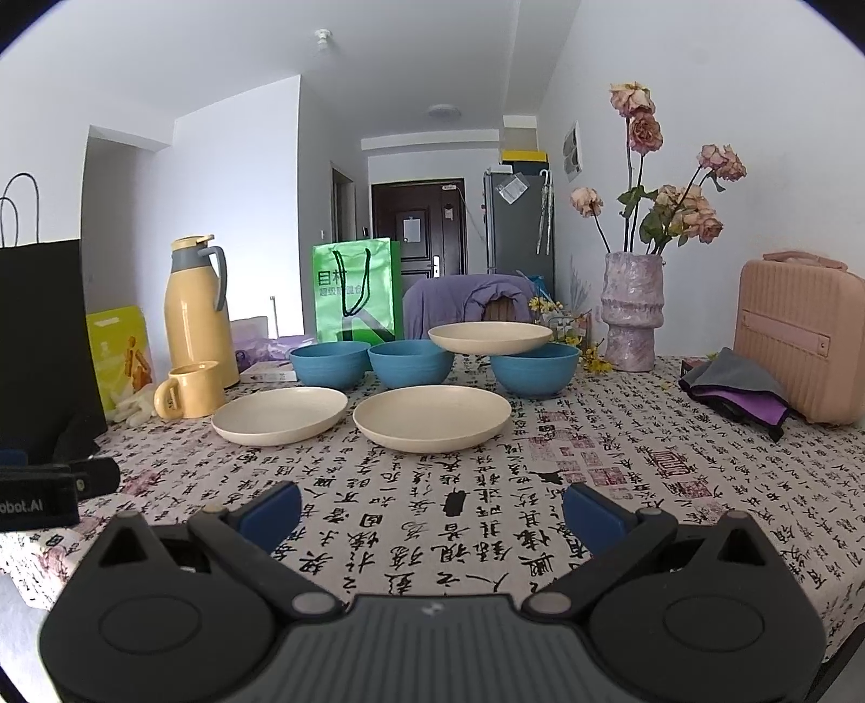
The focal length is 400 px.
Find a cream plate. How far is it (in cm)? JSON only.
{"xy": [419, 418], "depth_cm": 53.2}
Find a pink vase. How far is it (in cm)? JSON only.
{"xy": [632, 298], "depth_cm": 68.8}
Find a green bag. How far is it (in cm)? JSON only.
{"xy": [356, 277], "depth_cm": 76.6}
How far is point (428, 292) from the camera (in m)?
1.417
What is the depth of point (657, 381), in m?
0.662
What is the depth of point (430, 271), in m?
4.889
